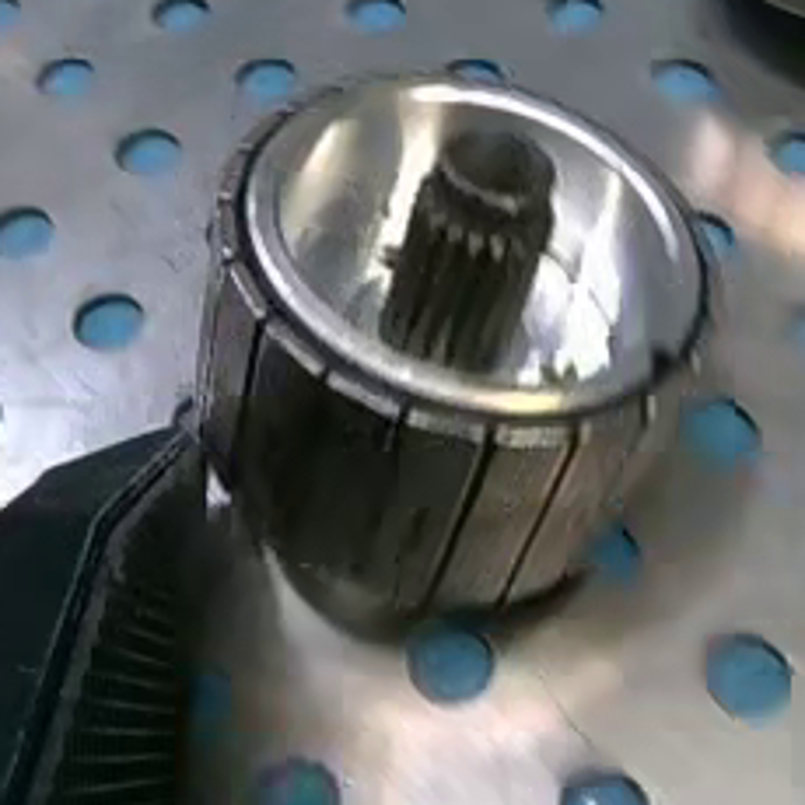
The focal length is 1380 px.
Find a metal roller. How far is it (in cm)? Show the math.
Pixel: (456, 313)
Edge pixels: (427, 605), (480, 86)
Apparent size = √((480 − 427)² + (605 − 86)²) = 522 px
Real size ≈ 4.0 cm
Distance = focal length × real size ÷ apparent size = 1380 × 4.0 ÷ 522 = 10.6 cm
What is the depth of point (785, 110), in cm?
14.0
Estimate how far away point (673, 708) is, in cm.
10.1
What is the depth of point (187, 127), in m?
0.139
